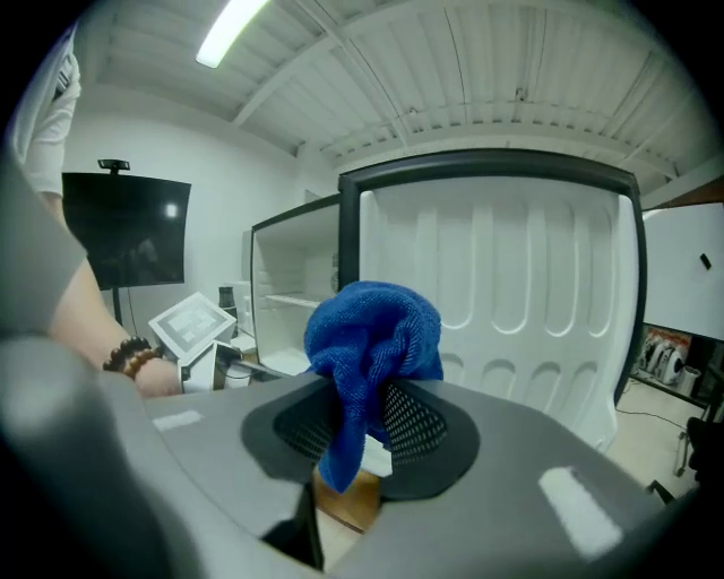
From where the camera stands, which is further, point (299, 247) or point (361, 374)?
point (299, 247)

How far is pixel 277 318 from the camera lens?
54.3 centimetres

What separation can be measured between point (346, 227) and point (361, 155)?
2.69 meters

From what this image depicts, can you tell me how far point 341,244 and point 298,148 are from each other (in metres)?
2.79

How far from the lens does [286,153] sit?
187.5 centimetres

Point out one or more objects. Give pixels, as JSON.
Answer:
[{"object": "bead bracelet", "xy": [131, 357]}]

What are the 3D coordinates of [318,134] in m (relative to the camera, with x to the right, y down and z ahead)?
(-0.626, -2.036, 1.804)

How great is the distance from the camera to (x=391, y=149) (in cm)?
192.8

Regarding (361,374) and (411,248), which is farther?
(411,248)

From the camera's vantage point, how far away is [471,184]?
153 mm

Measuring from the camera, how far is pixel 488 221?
5.89 inches

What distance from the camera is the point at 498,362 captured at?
0.490 feet

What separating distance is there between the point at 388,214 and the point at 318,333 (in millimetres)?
168

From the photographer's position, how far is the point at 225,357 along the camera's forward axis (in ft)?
0.40

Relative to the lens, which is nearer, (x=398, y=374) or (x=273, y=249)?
(x=398, y=374)

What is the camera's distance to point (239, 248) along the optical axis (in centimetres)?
153.5

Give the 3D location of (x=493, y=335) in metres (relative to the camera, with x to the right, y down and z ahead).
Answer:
(0.136, 0.053, 0.152)

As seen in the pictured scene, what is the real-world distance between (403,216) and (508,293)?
0.14 meters
